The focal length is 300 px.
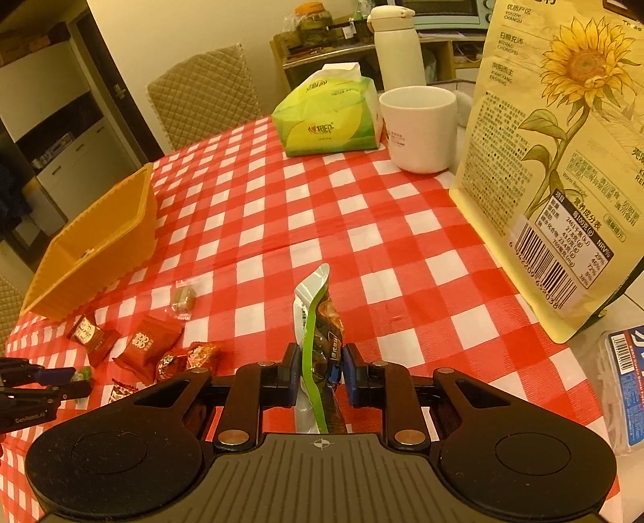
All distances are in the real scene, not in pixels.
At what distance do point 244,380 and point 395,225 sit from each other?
0.713 ft

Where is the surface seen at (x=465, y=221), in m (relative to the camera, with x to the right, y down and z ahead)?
(0.131, -0.052, 0.247)

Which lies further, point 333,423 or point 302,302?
point 302,302

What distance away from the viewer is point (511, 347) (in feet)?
0.548

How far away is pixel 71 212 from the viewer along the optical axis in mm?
1767

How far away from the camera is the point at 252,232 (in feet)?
1.034

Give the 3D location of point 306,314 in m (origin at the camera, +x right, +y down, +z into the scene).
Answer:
(-0.007, 0.016, 0.134)

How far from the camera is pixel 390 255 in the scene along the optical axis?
246 mm

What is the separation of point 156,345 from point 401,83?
1.491 ft

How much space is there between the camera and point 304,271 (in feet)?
0.853

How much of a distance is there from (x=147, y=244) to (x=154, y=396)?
1.066 ft

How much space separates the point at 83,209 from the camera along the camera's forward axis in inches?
75.09

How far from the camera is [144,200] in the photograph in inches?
12.68

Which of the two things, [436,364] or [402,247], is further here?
[402,247]

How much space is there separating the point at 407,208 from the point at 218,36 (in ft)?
4.175

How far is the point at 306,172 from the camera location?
1.201ft

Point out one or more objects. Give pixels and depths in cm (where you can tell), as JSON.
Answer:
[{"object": "cluttered wooden shelf", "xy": [322, 52], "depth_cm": 77.9}, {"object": "quilted beige chair", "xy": [205, 96], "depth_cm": 97.0}, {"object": "plain cream wall", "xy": [181, 28]}, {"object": "tabletop", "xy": [305, 209], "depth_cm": 31.6}]

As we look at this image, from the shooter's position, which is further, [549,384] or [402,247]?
[402,247]
